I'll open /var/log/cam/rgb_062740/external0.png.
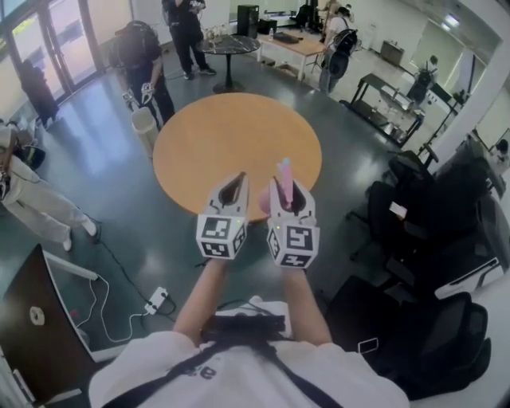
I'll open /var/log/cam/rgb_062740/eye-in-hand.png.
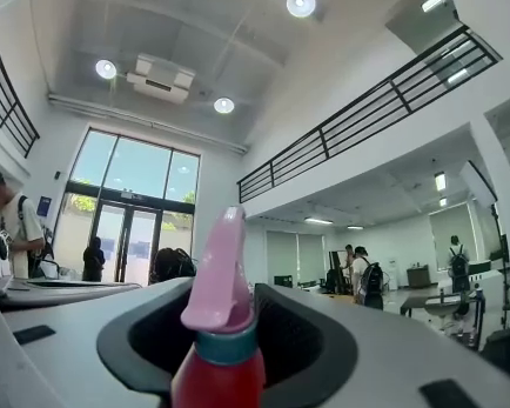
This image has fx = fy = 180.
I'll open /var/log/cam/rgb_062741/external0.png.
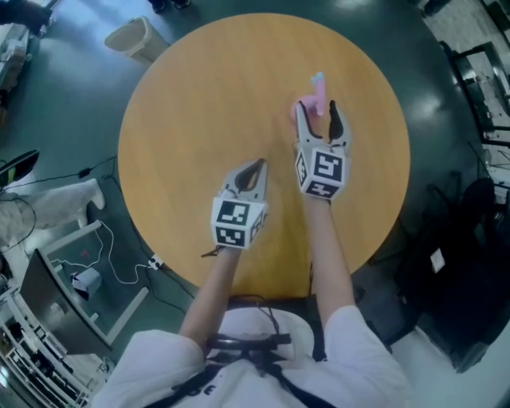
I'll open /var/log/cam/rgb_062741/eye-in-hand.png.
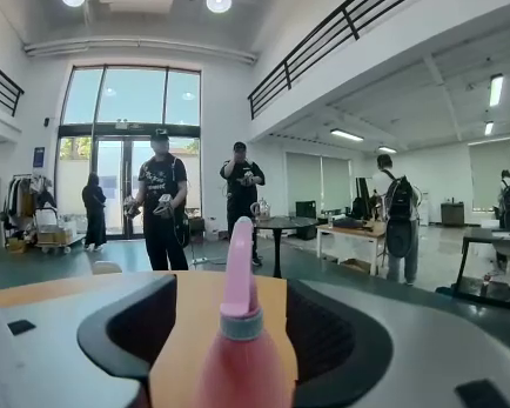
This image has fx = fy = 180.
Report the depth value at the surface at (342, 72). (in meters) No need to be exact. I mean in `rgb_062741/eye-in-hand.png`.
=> The surface at (342, 72) sits about 1.5 m away.
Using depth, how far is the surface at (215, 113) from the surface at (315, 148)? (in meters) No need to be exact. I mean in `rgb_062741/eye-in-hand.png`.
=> Looks like 2.7 m.
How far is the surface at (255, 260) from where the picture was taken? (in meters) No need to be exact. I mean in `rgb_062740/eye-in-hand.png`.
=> Estimated at 4.3 m.
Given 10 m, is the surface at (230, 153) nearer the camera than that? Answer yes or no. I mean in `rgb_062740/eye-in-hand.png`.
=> yes
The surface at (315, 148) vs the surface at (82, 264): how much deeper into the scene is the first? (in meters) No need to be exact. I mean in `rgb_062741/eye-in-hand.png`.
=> Around 2.8 m deeper.
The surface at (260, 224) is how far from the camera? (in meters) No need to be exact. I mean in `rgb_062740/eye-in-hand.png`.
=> About 4.7 m from the camera.
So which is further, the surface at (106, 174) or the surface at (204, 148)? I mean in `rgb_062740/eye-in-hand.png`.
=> The surface at (204, 148) is farther.
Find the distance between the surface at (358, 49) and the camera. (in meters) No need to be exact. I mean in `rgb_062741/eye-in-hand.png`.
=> About 1.3 m.
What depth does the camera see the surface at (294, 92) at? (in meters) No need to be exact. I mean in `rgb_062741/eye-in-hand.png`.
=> About 2.2 m from the camera.
